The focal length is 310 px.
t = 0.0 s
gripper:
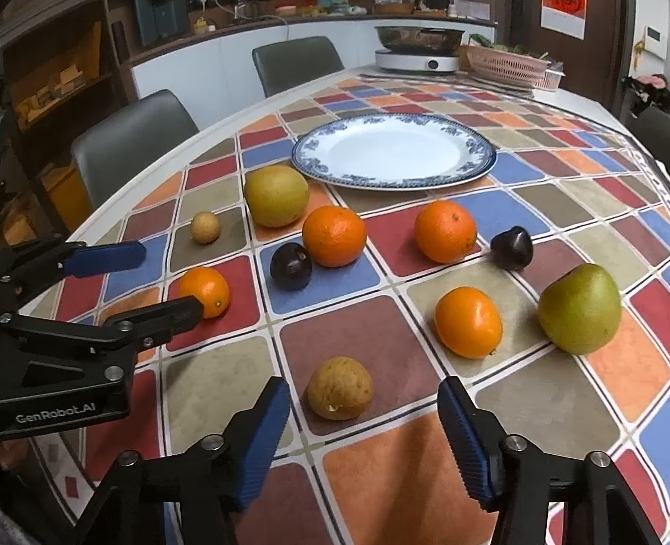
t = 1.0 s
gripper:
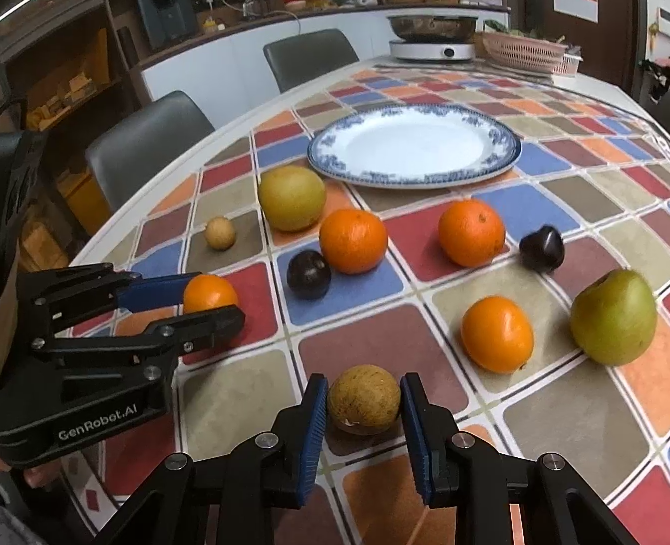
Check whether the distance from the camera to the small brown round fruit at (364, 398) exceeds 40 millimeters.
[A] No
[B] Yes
B

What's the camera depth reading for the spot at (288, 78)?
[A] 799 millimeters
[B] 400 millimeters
A

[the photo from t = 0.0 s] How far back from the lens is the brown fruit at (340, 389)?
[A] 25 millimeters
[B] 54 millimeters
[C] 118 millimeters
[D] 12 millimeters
C

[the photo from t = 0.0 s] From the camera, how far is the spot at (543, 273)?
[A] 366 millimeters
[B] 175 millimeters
B

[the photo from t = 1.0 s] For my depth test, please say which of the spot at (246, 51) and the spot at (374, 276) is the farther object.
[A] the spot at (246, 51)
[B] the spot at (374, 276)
A

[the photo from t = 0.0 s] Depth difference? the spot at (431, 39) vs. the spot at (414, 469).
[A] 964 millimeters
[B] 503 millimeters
B

